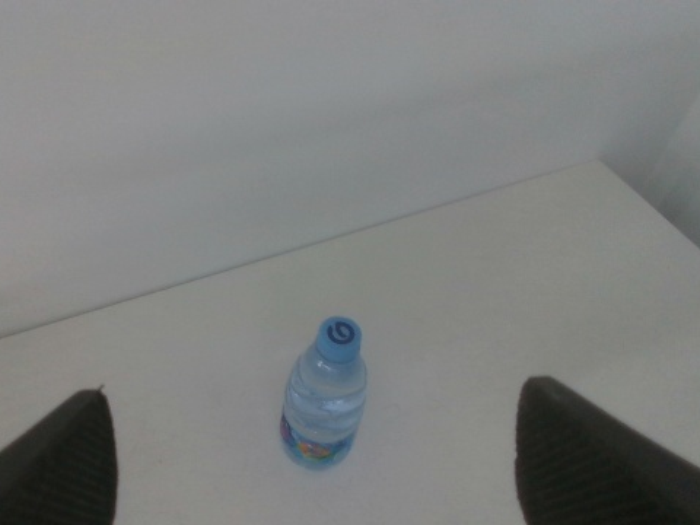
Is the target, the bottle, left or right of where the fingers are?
From the hand's current position, the bottle is to the right.
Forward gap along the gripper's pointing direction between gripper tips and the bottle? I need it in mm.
The remaining forward travel before the fingers are even with the bottle is 307 mm.
